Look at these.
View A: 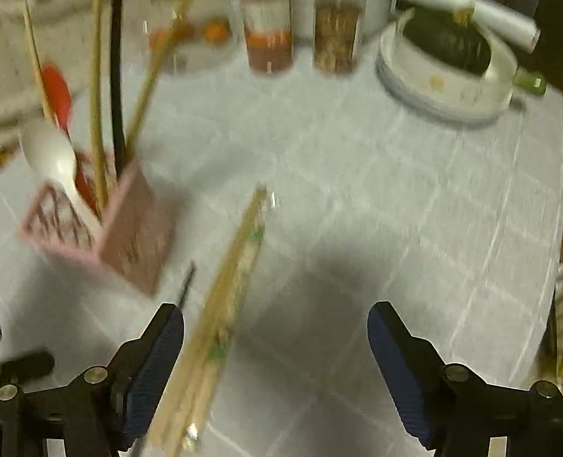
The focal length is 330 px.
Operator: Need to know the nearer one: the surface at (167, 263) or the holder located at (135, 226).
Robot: The holder located at (135, 226).
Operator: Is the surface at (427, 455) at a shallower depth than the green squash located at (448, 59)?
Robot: Yes.
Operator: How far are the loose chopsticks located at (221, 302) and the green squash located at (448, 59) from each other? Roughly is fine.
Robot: Approximately 309 millimeters.
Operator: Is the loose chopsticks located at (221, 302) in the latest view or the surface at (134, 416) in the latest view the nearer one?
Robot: The surface at (134, 416) in the latest view.
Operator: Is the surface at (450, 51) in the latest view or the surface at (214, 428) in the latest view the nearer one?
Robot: The surface at (214, 428) in the latest view.
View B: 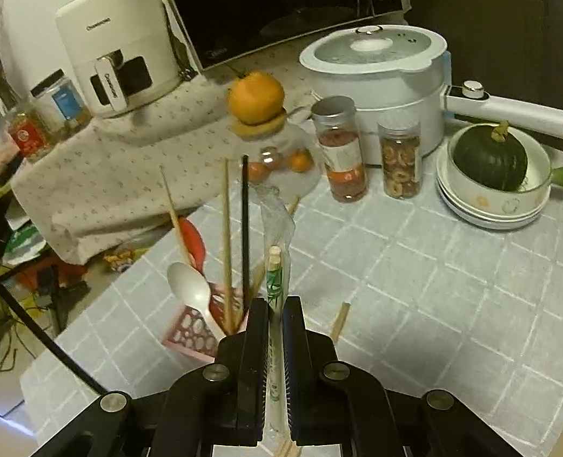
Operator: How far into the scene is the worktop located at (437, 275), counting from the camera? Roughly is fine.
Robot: Approximately 365 millimeters.
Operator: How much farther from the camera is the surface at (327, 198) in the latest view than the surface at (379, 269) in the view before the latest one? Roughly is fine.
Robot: 246 millimeters.
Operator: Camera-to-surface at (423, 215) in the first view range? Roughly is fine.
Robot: Approximately 280 millimeters.
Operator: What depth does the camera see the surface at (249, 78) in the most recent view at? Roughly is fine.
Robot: Approximately 428 millimeters.
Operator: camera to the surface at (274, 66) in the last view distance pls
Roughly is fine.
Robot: Approximately 641 millimeters.
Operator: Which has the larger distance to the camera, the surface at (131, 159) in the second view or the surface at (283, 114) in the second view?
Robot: The surface at (131, 159) in the second view.
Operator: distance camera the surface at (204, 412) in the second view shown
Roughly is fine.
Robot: Approximately 67 millimeters.
